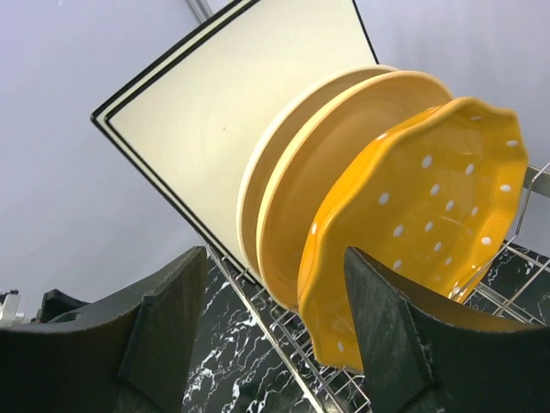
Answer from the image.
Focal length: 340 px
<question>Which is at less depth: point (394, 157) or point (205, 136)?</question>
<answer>I'd say point (394, 157).</answer>
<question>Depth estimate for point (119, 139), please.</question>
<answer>Close to 9.1 inches.</answer>
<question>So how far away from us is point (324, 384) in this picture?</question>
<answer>22.3 inches from the camera.</answer>
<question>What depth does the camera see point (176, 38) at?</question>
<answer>It's about 27.9 inches away.</answer>
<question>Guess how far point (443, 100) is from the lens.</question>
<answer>Maybe 9.2 inches.</answer>
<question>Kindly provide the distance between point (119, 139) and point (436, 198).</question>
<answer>That's roughly 8.5 inches.</answer>
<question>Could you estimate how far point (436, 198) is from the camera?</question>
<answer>Roughly 8.4 inches from the viewpoint.</answer>
